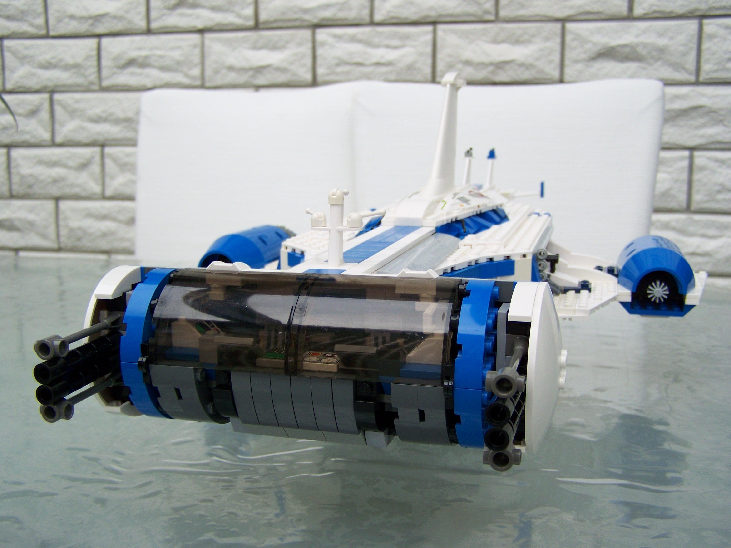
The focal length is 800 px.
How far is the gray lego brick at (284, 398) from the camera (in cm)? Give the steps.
Edges: (279, 375), (287, 427)
Actual size ≈ 2.0 cm
Size in pixels = √((287 − 279)² + (427 − 375)²) = 53 px
Depth = focal length × actual size / size in pixels = 800 × 2.0 / 53 = 30.2 cm
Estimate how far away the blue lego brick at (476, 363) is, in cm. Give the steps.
Edges: (481, 279), (467, 446)
Actual size ≈ 6.1 cm
Size in pixels = √((481 − 467)² + (446 − 279)²) = 168 px
Depth = focal length × actual size / size in pixels = 800 × 6.1 / 168 = 29.0 cm
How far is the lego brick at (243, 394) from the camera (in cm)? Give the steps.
Edges: (240, 371), (249, 424)
Actual size ≈ 2.0 cm
Size in pixels = √((249 − 240)² + (424 − 371)²) = 54 px
Depth = focal length × actual size / size in pixels = 800 × 2.0 / 54 = 29.6 cm
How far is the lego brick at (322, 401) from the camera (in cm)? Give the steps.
Edges: (320, 378), (327, 431)
Actual size ≈ 2.0 cm
Size in pixels = √((327 − 320)² + (431 − 378)²) = 53 px
Depth = focal length × actual size / size in pixels = 800 × 2.0 / 53 = 30.2 cm
